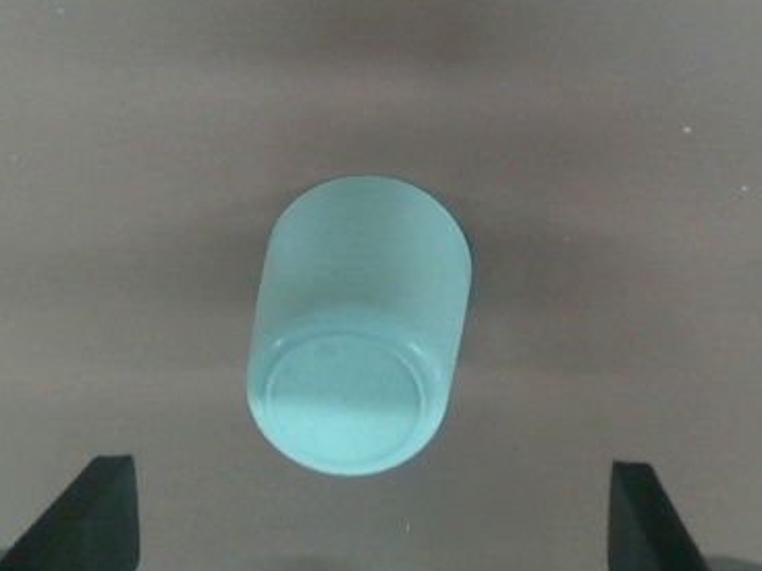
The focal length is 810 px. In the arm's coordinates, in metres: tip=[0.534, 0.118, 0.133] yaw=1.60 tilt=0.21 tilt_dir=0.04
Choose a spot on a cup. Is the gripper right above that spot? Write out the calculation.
Cup: at (351, 329)
Spot straight below the gripper: (392, 342)
Error right in the picture ≈ -0.011 m
Error up in the picture ≈ 0.003 m
Picture right, in the arm's axes = (cos(yaw), sin(yaw)) = (cos(1.60), sin(1.60)) = (-0.029, 1.000)
Picture up, in the arm's axes = (-sin(yaw), cos(yaw)) = (-1.000, -0.029)
Move = error right · picture right + error up · picture up = -0.011 · (-0.029, 1.000) + 0.003 · (-1.000, -0.029) = (-0.003, -0.011) m
New position = tip + move = (0.534, 0.118) + (-0.003, -0.011) = (0.531, 0.107) m
Length of the move = √((-0.003)² + (-0.011)²) = 0.011 m
Lined up (within 0.02 m)? 0.011 < 0.02, so yes
